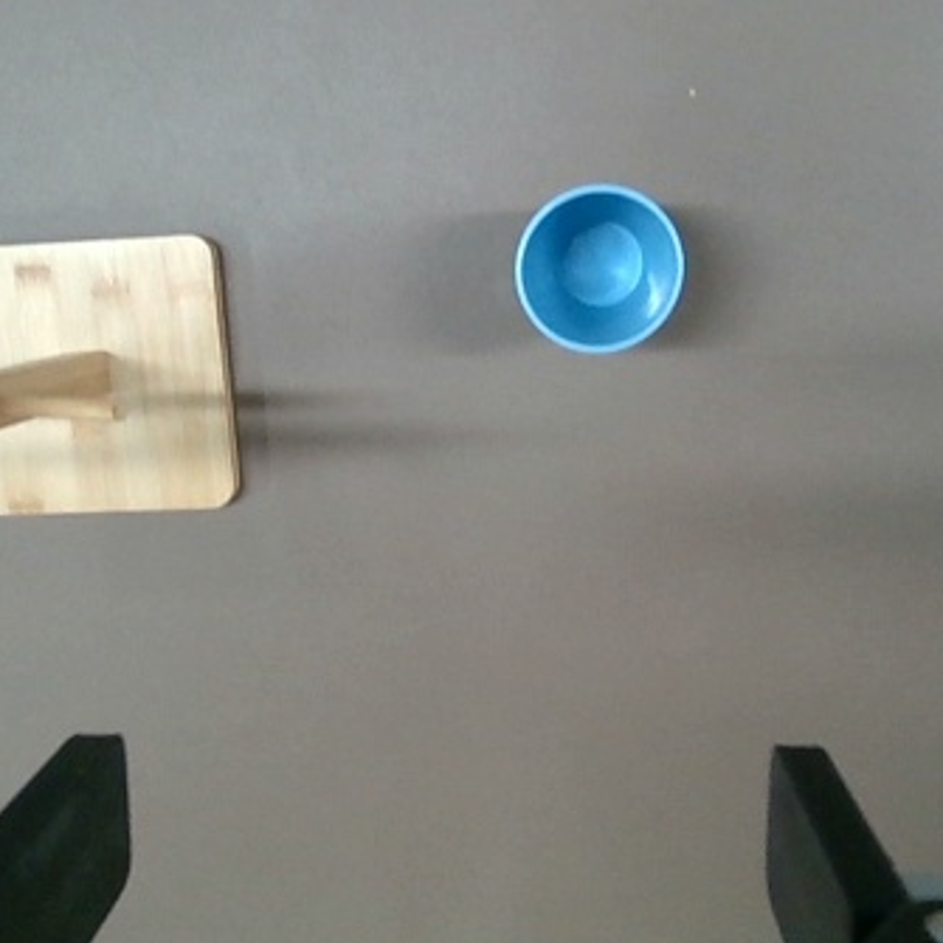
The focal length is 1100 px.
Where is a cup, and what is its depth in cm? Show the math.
Position in the image: (600, 271)
Edge pixels: (599, 184), (599, 353)
Span in the image = 353 - 184 = 169 px
Physical span ≈ 8.7 cm
Distance from the camera = focal length × physical span / span in the image = 1100 × 8.7 / 169 = 56.6 cm
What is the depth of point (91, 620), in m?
0.671
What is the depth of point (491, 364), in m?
0.631
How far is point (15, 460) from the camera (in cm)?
65.0
